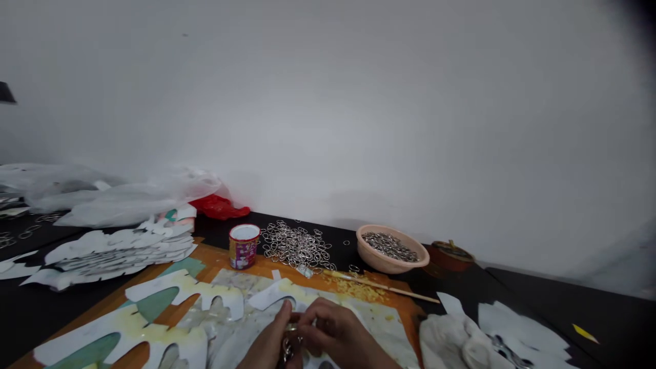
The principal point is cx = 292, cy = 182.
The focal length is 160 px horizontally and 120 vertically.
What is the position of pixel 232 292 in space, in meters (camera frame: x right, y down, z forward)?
(-0.128, 0.311, 0.345)

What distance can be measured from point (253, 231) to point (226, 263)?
0.461 feet

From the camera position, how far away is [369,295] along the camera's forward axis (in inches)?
14.81

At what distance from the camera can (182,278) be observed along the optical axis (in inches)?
14.16

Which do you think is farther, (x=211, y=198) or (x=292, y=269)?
(x=211, y=198)

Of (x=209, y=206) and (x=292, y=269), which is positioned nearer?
(x=292, y=269)

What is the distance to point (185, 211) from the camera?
0.534m

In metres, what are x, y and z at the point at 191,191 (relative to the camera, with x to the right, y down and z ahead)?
(-0.367, 0.042, 0.583)

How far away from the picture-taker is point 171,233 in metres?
0.459

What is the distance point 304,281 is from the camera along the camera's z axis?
1.289 feet

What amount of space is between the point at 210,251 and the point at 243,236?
0.537 feet

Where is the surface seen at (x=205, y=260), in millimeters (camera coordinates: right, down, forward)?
(-228, 268, 422)

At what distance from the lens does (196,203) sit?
570mm

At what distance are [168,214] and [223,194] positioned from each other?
210 millimetres

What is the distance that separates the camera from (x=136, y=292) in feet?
1.055

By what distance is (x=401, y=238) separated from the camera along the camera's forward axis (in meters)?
0.519

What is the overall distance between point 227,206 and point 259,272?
1.101ft

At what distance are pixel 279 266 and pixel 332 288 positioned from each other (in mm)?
143

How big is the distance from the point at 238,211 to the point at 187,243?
211mm

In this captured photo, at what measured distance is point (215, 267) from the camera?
40.3 cm
